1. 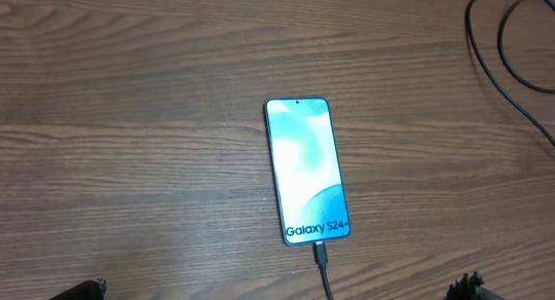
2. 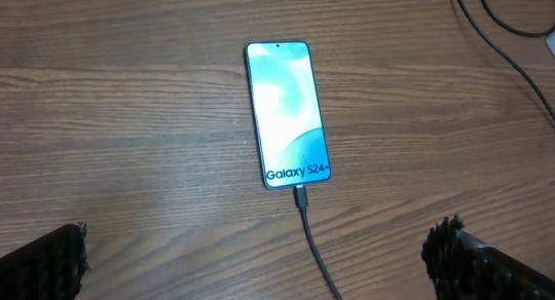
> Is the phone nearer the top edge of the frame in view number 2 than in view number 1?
yes
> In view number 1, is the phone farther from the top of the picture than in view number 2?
yes
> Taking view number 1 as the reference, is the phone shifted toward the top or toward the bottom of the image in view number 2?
toward the top
